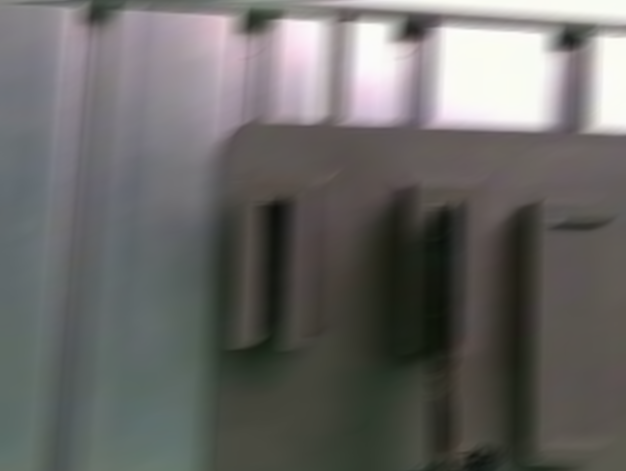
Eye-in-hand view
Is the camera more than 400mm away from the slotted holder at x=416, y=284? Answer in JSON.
{"result": false}
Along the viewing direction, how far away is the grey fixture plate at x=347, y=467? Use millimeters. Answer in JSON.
{"result_mm": 197}
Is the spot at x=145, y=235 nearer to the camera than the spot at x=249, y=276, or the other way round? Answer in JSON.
{"result": "spot at x=249, y=276"}
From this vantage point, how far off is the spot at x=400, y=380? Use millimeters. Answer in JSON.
{"result_mm": 195}
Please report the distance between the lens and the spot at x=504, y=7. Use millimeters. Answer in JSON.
{"result_mm": 194}
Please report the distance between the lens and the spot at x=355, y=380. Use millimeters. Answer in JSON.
{"result_mm": 196}
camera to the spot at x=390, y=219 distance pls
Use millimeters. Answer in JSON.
{"result_mm": 193}
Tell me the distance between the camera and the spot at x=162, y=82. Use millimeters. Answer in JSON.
{"result_mm": 200}
